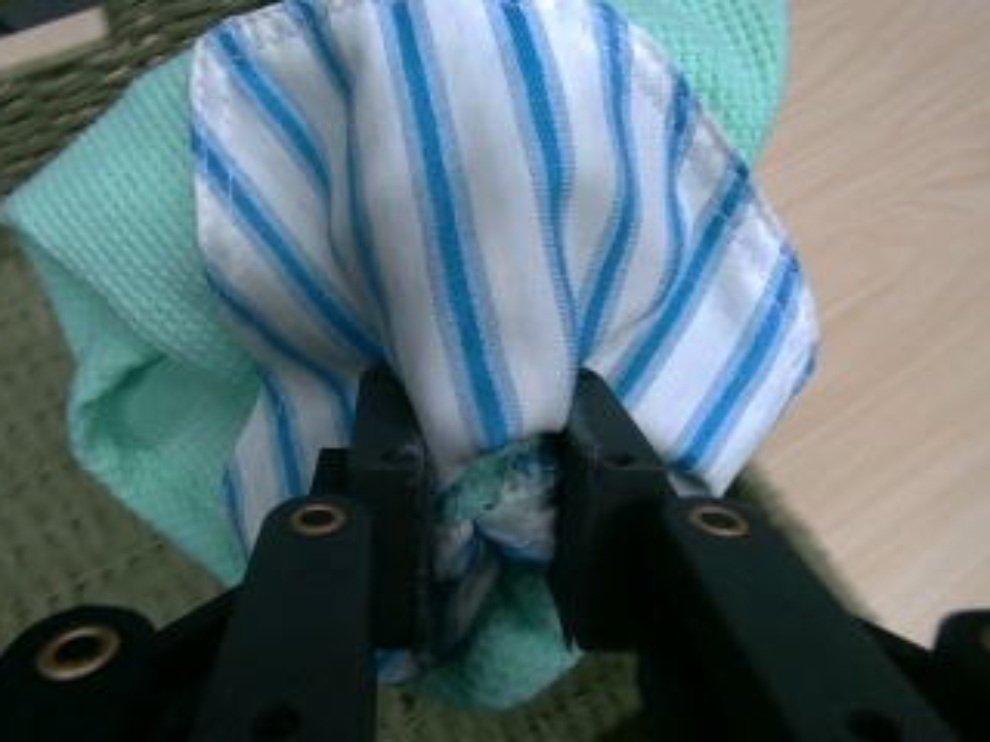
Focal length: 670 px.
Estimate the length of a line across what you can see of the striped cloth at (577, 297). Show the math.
Actual size ≈ 9.0 cm
Opposite edges: (237, 334), (800, 274)
Apparent size = √((800 - 237)² + (334 - 274)²) = 566 px
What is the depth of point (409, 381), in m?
0.09
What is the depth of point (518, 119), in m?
0.09
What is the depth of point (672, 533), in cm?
6.8
